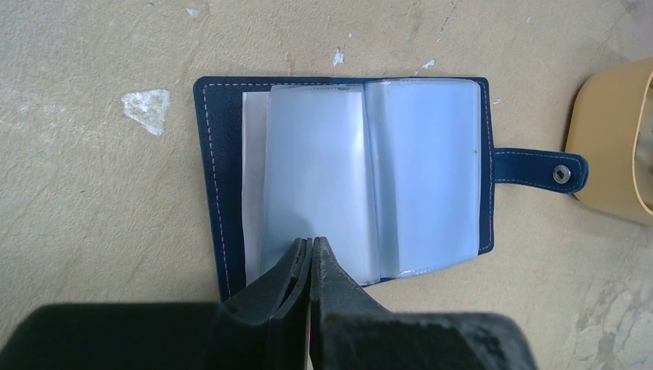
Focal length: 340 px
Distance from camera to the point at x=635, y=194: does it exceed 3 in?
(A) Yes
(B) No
(A) Yes
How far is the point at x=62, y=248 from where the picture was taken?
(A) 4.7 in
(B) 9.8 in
(A) 4.7 in
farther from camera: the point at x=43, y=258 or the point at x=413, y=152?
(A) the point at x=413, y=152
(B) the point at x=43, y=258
(A) the point at x=413, y=152
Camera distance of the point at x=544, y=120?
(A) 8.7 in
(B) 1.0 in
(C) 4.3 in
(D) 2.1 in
(A) 8.7 in
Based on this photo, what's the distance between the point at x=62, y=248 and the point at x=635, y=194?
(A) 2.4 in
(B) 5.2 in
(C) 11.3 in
(C) 11.3 in
